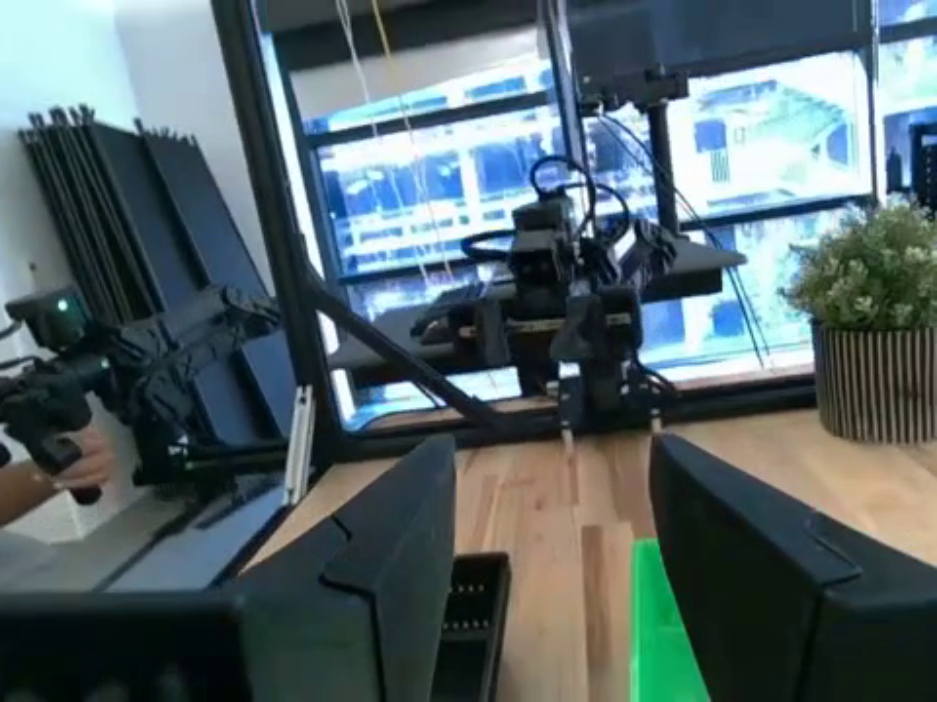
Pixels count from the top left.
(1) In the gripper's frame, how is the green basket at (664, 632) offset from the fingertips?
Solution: 97 mm right, 258 mm down, 224 mm forward
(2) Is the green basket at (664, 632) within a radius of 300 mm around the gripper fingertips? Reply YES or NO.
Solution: NO
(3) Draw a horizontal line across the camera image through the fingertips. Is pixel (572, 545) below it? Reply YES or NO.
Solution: YES
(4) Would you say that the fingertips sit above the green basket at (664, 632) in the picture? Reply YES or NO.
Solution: YES
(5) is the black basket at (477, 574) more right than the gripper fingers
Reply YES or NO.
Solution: NO
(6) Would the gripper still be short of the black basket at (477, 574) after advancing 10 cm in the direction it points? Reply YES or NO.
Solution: YES
